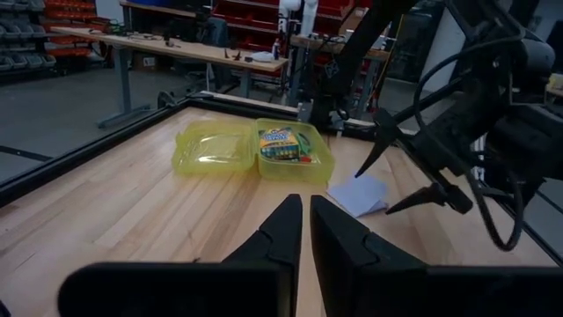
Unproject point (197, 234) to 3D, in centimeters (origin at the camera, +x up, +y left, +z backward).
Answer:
(-9.3, 10.9, -36.0)

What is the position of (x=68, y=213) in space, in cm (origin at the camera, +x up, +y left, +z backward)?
(-6.6, 27.3, -35.7)

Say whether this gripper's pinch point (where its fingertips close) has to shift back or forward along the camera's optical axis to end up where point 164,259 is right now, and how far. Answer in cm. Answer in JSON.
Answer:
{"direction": "forward", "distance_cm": 20.7}

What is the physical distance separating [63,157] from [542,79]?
25.81 inches

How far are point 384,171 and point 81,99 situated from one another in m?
3.48

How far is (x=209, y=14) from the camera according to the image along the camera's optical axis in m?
3.51

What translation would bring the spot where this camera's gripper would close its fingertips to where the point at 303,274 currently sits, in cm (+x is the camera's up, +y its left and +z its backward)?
(-11.3, -1.4, -22.4)

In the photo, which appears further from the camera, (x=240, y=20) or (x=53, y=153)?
(x=240, y=20)

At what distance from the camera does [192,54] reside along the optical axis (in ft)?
6.93

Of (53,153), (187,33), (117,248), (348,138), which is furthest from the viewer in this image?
(187,33)

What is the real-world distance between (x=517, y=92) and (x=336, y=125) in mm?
445

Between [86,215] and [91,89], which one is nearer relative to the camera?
[86,215]

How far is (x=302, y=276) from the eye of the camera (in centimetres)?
32.9

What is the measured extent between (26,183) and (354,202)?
1.561ft

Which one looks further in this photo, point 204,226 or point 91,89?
point 91,89

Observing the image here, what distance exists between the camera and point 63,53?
11.491 feet

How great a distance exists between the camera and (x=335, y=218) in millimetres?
82

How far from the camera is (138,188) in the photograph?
42.5 centimetres

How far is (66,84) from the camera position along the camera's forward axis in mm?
3379

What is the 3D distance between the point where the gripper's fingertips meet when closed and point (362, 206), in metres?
0.38

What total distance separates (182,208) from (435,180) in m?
0.34

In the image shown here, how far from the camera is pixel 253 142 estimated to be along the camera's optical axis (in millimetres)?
563

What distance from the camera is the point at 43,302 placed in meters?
0.26

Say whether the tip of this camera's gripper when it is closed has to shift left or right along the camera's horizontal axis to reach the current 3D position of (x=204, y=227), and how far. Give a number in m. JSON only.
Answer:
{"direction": "left", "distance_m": 0.114}

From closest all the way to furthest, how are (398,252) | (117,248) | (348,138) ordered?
(398,252), (117,248), (348,138)

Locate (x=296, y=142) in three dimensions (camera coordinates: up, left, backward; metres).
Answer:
(0.036, -0.025, -0.541)

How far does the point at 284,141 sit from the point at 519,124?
35.2 centimetres
